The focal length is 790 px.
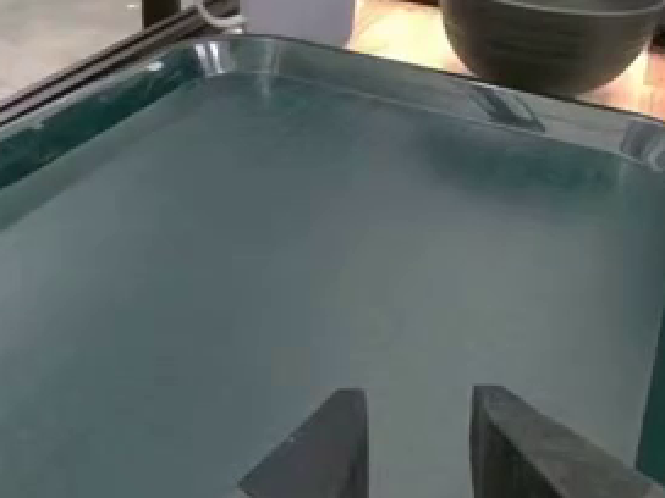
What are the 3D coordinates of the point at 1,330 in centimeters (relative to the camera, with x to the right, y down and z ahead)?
(-12.7, 3.2, 30.5)

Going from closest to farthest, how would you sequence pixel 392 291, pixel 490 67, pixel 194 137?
1. pixel 392 291
2. pixel 194 137
3. pixel 490 67

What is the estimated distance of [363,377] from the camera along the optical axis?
0.969ft

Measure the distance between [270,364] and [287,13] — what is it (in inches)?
12.76

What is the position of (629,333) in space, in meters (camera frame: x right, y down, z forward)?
(0.125, 0.035, 0.327)

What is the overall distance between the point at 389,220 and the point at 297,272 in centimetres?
6.5

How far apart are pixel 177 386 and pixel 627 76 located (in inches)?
17.76

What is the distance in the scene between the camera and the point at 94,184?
40.4cm

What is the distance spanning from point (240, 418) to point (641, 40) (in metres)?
0.387

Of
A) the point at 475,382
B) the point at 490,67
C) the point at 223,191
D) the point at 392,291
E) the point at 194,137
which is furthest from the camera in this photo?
the point at 490,67

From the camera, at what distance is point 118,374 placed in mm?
288

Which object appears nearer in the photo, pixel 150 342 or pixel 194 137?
pixel 150 342

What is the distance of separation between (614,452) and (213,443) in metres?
0.138

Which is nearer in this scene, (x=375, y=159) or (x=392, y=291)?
(x=392, y=291)

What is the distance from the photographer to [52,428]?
0.866 feet

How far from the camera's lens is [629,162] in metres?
0.463

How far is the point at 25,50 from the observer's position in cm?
278.7

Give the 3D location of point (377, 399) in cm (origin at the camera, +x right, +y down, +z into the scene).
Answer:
(1.7, 5.5, 28.5)

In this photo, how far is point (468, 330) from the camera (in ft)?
1.058

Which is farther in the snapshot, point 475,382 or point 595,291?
point 595,291

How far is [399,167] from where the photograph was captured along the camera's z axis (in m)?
0.443

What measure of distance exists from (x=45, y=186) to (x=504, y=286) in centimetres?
23.0

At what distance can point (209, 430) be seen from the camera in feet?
0.878
